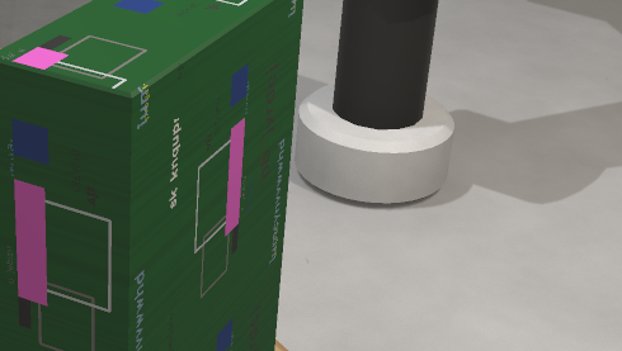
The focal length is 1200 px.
[request] Work out which of the spot at pixel (338, 276) and the spot at pixel (231, 321) is closer to the camera.
A) the spot at pixel (338, 276)
B) the spot at pixel (231, 321)
[reply] B) the spot at pixel (231, 321)
[request] How far is the spot at pixel (17, 218) from where the picture was taken?
A) 28.0 centimeters
B) 15.0 centimeters
[reply] A) 28.0 centimeters
[request] What distance separates the spot at pixel (222, 191) from the camera?
A) 31.2 centimeters
B) 47.4 centimeters
[reply] A) 31.2 centimeters
[request] How far is the spot at pixel (166, 319) from where the picture was taken?
A) 30.0 centimeters
B) 19.5 centimeters
[reply] A) 30.0 centimeters
[request] Determine whether the spot at pixel (255, 233) or the spot at pixel (131, 61) is closer to the camera.
A) the spot at pixel (131, 61)
B) the spot at pixel (255, 233)
[reply] A) the spot at pixel (131, 61)
[request] What distance is there between the spot at pixel (231, 321) and the spot at pixel (17, 218)?
A) 8.4 centimeters
B) 3.8 centimeters
C) 2.6 centimeters
D) 5.7 centimeters
[reply] A) 8.4 centimeters
